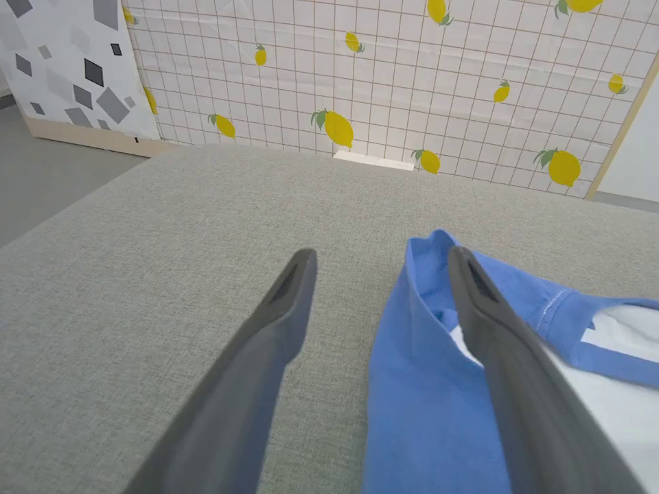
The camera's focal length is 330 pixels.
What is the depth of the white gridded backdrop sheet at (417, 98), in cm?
83.4
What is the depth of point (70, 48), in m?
0.890
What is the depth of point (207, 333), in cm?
19.0
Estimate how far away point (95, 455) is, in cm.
13.9
